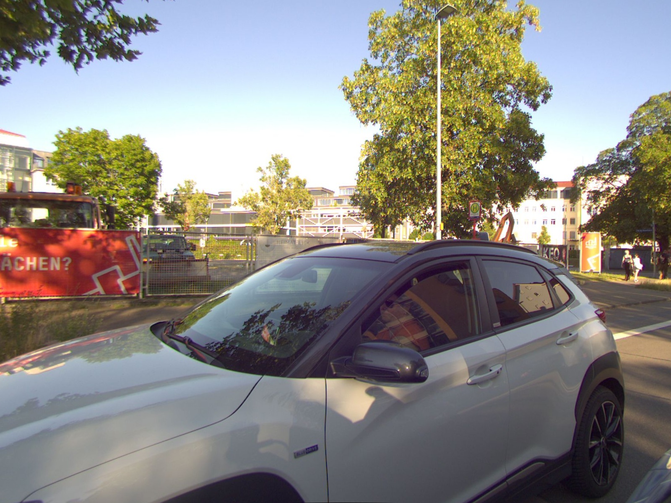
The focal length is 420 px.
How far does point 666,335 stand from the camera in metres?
7.73

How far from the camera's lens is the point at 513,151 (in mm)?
16884

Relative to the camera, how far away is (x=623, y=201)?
36.8 metres

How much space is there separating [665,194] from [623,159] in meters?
14.4

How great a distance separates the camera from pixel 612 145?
126ft

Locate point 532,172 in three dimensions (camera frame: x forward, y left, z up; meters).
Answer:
(16.27, -7.79, 3.01)

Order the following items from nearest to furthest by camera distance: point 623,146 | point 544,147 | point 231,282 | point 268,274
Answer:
point 268,274 < point 231,282 < point 544,147 < point 623,146

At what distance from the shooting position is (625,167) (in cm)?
3565

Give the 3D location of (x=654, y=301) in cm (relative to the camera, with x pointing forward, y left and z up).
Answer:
(1406, -1095, -163)

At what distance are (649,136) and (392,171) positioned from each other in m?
14.9

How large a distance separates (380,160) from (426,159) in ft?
6.20

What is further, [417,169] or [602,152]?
[602,152]

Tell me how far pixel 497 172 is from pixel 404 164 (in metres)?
4.31

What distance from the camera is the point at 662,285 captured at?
59.9 ft

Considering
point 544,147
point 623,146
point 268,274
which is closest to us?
point 268,274

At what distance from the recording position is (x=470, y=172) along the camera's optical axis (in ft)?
48.4

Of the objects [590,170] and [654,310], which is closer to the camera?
[654,310]

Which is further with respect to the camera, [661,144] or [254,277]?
[661,144]

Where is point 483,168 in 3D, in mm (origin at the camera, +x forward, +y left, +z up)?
(18125, -6504, 3525)

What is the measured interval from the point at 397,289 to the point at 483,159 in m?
13.2

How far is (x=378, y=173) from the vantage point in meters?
16.9

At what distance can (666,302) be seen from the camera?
1341cm

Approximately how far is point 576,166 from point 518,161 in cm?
2870
